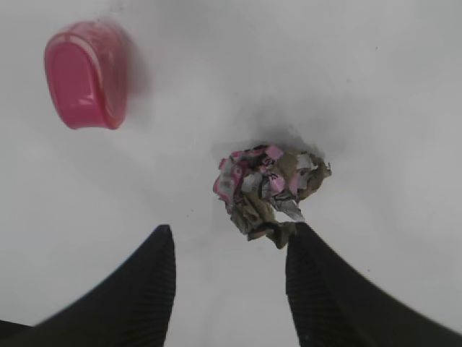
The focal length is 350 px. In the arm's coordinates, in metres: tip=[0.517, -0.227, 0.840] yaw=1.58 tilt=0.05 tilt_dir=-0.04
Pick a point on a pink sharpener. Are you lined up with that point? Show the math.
Pink sharpener: at (88, 74)
Spot straight below the gripper: (227, 187)
Gap right in the picture ≈ -0.048 m
Gap up in the picture ≈ 0.048 m
Picture right, in the arm's axes = (cos(yaw), sin(yaw)) = (cos(1.58), sin(1.58)) = (-0.009, 1.000)
Picture up, in the arm's axes = (-sin(yaw), cos(yaw)) = (-1.000, -0.009)
Move = gap right · picture right + gap up · picture up = -0.048 · (-0.009, 1.000) + 0.048 · (-1.000, -0.009) = (-0.048, -0.048) m
Target = tip + move = (0.517, -0.227) + (-0.048, -0.048) = (0.469, -0.275) m
Distance to move = √((-0.048)² + (-0.048)²) = 0.068 m
Lined up (within 0.02 m)? 0.068 ≥ 0.02, so no
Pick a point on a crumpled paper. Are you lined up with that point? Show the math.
Crumpled paper: at (268, 189)
Spot straight below the gripper: (227, 187)
Gap right in the picture ≈ 0.018 m
Gap up in the picture ≈ -0.005 m
Picture right, in the arm's axes = (cos(yaw), sin(yaw)) = (cos(1.58), sin(1.58)) = (-0.009, 1.000)
Picture up, in the arm's axes = (-sin(yaw), cos(yaw)) = (-1.000, -0.009)
Move = gap right · picture right + gap up · picture up = 0.018 · (-0.009, 1.000) + (-0.005) · (-1.000, -0.009) = (0.005, 0.018) m
Target = tip + move = (0.517, -0.227) + (0.005, 0.018) = (0.522, -0.209) m
Distance to move = √(0.005² + 0.018²) = 0.019 m
Lined up (within 0.02 m)? 0.019 < 0.02, so yes
